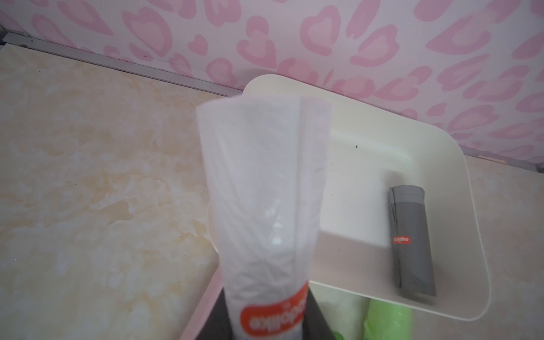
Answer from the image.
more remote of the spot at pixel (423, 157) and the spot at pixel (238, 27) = the spot at pixel (423, 157)
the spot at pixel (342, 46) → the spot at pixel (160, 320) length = 42.8 cm
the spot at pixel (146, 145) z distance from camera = 29.7 cm
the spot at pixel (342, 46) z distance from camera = 28.8 cm
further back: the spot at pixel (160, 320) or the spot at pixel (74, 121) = the spot at pixel (74, 121)
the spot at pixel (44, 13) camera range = 30.5 cm
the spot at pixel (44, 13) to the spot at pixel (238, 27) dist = 31.9 cm
